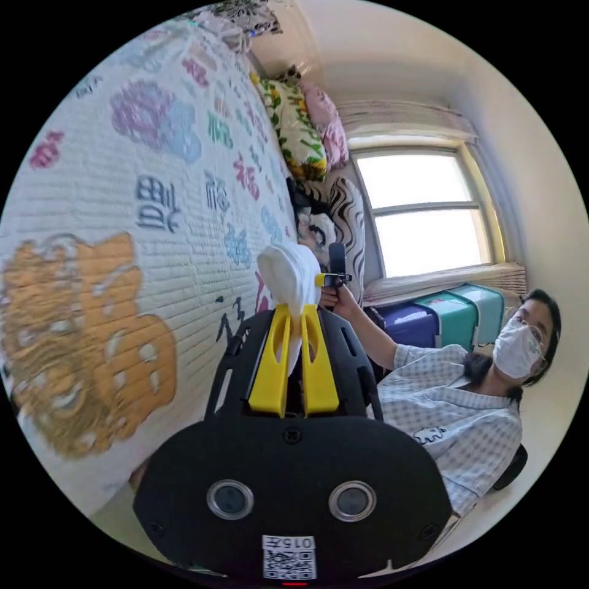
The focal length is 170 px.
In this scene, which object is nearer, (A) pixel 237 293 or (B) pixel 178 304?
(B) pixel 178 304

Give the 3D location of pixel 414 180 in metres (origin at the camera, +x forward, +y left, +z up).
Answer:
(1.371, -1.319, 1.351)

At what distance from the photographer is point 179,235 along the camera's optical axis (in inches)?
7.03

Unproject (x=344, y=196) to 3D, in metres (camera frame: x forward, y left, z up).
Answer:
(1.033, -0.327, 0.714)

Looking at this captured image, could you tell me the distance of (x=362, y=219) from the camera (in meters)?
1.13

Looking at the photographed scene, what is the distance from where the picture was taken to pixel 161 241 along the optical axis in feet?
0.50

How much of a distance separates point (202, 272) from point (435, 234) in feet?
6.98

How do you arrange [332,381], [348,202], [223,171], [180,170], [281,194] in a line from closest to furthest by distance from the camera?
[332,381], [180,170], [223,171], [281,194], [348,202]

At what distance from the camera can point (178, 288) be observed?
175mm

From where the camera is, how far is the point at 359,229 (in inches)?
40.41

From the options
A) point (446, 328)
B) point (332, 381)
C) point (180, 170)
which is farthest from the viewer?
point (446, 328)

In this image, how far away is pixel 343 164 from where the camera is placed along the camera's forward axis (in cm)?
129.4

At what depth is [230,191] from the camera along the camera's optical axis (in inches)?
11.51

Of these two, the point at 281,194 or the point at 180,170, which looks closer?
the point at 180,170

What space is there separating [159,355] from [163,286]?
74mm

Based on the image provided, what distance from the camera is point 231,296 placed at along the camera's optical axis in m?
0.27

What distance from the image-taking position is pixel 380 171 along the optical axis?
1460mm

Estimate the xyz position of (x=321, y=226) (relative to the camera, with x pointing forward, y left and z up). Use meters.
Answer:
(0.836, -0.125, 0.385)

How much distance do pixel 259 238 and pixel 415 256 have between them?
1.74 metres

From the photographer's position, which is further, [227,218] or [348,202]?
[348,202]

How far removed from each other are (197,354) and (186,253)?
0.425ft

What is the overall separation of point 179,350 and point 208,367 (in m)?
0.05

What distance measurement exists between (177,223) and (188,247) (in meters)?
0.04
